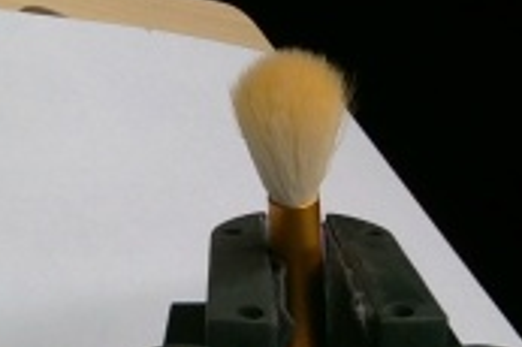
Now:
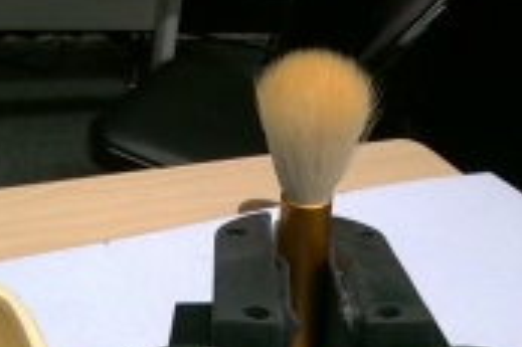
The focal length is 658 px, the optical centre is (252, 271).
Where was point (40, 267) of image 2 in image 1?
out of view
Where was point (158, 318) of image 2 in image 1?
out of view
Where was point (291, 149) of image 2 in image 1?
moved
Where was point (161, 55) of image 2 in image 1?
out of view
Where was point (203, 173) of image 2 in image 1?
out of view
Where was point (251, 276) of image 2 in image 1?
on the gripper
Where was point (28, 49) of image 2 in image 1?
out of view
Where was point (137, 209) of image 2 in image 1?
out of view
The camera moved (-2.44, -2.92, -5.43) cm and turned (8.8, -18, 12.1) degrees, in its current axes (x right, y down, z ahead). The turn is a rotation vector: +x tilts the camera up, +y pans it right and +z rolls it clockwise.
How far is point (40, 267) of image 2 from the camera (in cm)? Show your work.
Match in image 1: out of view, so can't triangulate
Depth ~ 39.4 cm
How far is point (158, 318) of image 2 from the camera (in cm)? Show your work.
Match in image 1: out of view, so can't triangulate
Depth ~ 38.1 cm
